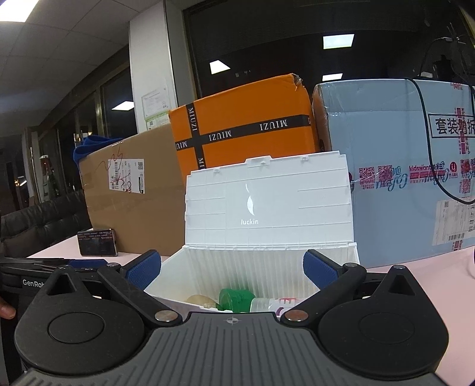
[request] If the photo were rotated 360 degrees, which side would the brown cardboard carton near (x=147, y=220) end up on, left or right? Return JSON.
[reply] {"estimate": "left"}
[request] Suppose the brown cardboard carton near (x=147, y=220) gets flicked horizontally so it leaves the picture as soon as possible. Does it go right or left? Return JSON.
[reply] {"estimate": "left"}
